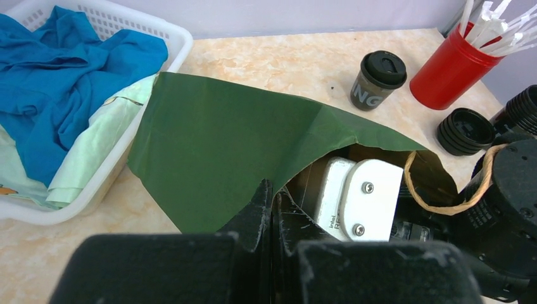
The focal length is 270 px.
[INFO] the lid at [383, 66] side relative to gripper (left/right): right
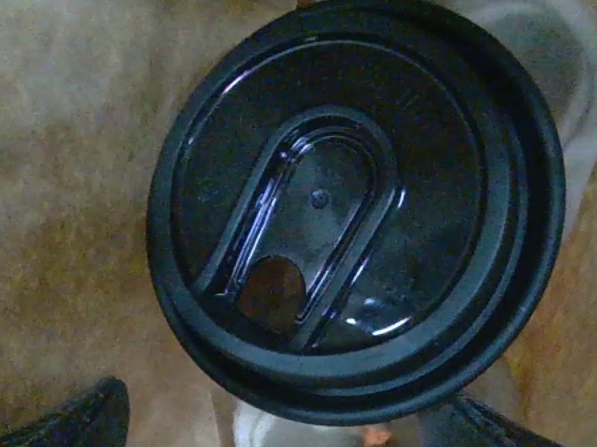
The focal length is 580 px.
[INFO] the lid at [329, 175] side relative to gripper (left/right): right
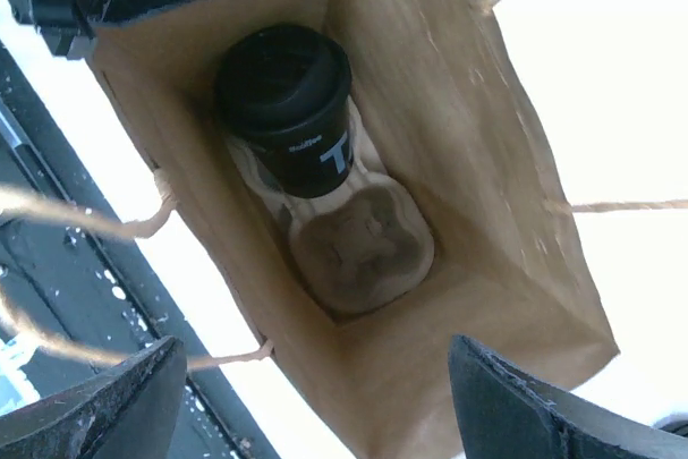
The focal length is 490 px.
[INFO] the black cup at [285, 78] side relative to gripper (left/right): left
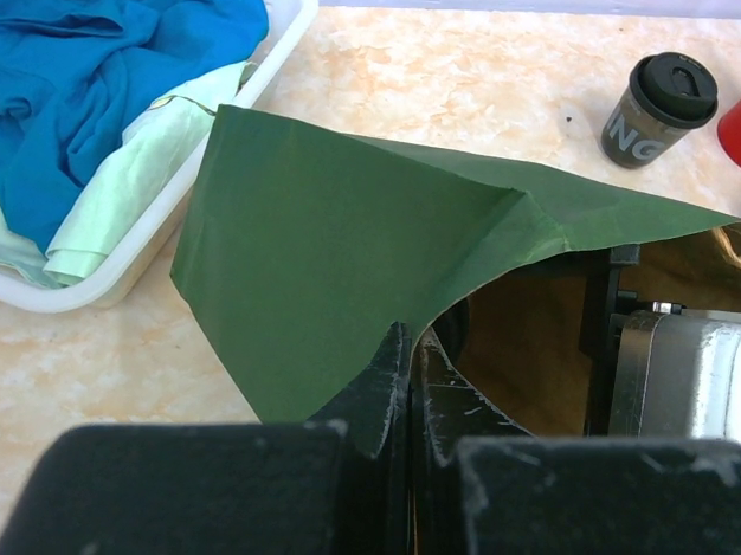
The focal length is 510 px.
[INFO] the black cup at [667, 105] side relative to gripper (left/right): right
